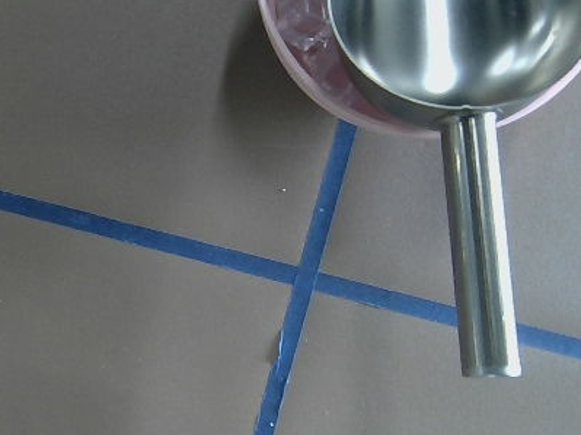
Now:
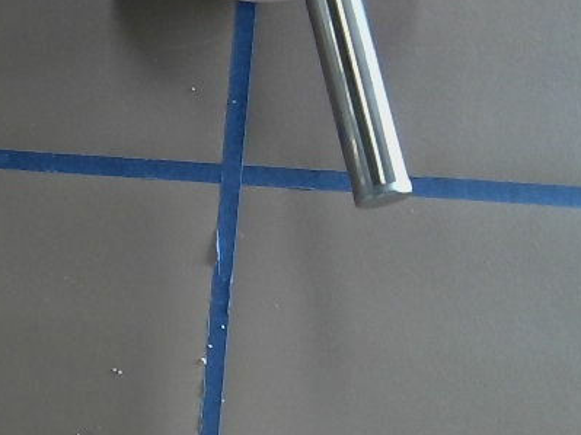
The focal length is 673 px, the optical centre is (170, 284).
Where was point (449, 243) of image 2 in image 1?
[499, 383]
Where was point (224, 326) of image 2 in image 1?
[273, 424]
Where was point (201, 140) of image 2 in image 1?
[282, 240]
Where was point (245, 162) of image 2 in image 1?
[321, 269]
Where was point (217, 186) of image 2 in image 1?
[290, 288]
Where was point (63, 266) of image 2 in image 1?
[125, 338]
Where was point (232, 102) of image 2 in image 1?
[319, 210]
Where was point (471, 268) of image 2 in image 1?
[515, 410]
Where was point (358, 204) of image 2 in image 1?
[466, 375]
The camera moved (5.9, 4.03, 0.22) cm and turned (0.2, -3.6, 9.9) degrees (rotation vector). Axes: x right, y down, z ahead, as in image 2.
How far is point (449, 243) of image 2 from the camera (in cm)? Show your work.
Same point in image 1: (499, 383)
Lens distortion: small
Without the rotation = (499, 383) rotated by (-0.2, 3.6, -9.9) degrees = (566, 325)
Shift in x = 566 - 449 = 117 px
Pixels from centre = 566 - 170 = 396 px
Depth = (focal length * move right - pixels from centre * move ahead) / shift = (673 * 5.9 - 396 * 0.22) / 117 = (3970.7 - 87.12) / 117 = 3883.58 / 117 = 33.2 cm
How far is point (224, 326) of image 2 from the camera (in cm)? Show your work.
Same point in image 1: (273, 424)
Lens distortion: small
Without the rotation = (273, 424) rotated by (-0.2, 3.6, -9.9) degrees = (340, 405)
Shift in x = 340 - 224 = 116 px
Pixels from centre = 340 - 170 = 170 px
Depth = (focal length * move right - pixels from centre * move ahead) / shift = (673 * 5.9 - 170 * 0.22) / 116 = (3970.7 - 37.4) / 116 = 3933.3 / 116 = 33.9 cm
